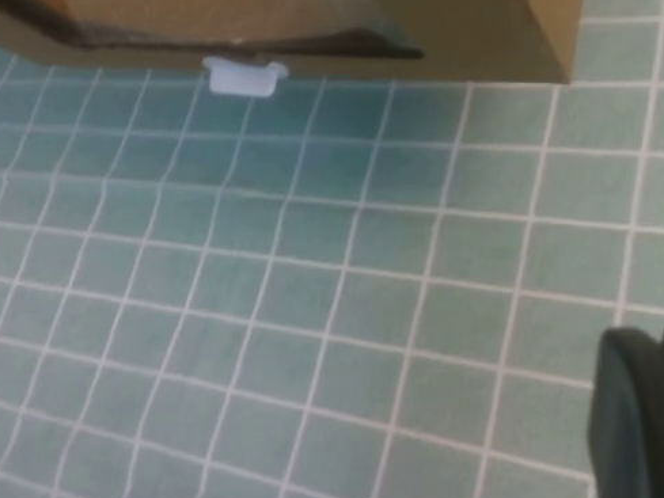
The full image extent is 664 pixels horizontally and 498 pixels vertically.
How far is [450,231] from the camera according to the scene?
401mm

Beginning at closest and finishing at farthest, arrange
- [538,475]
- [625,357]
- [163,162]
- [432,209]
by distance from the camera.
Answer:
1. [625,357]
2. [538,475]
3. [432,209]
4. [163,162]

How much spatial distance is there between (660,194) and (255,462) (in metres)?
0.224

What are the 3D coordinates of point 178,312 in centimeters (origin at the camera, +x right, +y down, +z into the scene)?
(-8.3, 3.5, 44.7)

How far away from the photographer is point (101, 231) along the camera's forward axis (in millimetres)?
493

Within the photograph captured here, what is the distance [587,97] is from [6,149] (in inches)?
14.90

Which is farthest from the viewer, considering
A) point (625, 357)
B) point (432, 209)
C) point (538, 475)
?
point (432, 209)

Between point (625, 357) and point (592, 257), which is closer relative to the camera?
point (625, 357)

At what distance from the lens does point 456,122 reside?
0.425 metres

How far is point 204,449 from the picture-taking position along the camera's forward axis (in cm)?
40.8

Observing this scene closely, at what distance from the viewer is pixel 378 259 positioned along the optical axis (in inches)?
16.15

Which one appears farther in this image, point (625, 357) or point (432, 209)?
point (432, 209)

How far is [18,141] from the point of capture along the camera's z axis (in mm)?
556

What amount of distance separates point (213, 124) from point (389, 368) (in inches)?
7.69

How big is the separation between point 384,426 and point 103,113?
11.39 inches

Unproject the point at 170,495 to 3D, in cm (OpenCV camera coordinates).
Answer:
(-7.9, 12.1, 40.6)

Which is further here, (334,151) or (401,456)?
(334,151)

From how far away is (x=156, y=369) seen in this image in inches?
17.25

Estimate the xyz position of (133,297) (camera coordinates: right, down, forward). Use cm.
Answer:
(-11.1, 2.7, 46.3)

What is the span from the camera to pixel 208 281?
17.61 inches

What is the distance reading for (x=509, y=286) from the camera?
0.379 m

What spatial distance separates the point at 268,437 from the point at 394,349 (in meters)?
0.074

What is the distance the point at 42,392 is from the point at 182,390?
0.092m
